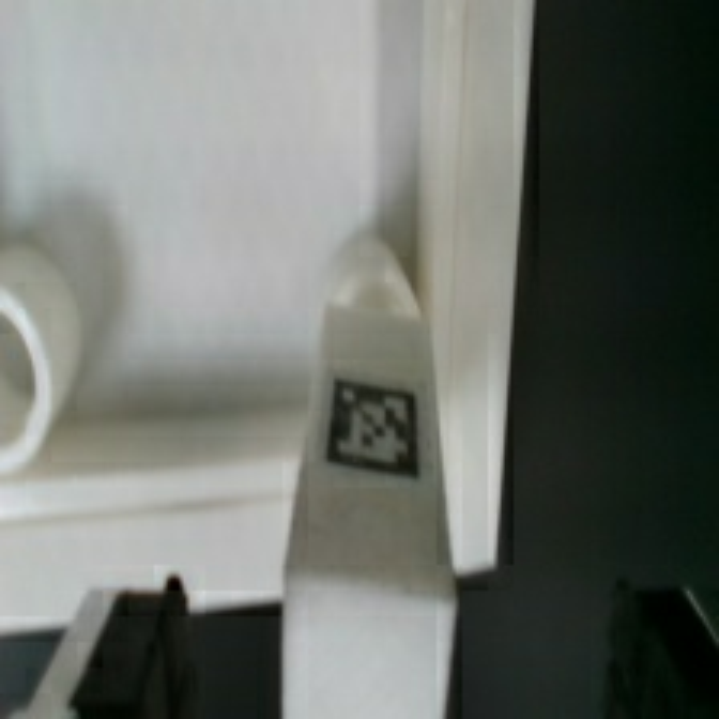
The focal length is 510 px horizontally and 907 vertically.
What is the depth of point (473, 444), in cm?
17.5
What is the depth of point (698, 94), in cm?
19.1
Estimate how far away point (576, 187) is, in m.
0.191
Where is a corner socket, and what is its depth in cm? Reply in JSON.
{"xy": [27, 338], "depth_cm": 14.6}
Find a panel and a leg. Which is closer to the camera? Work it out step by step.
Panel: pixel (226, 194), depth ≈ 17.0 cm
Leg: pixel (370, 483), depth ≈ 10.4 cm
Compare the depths: 10.4 < 17.0
Closer to the camera: leg
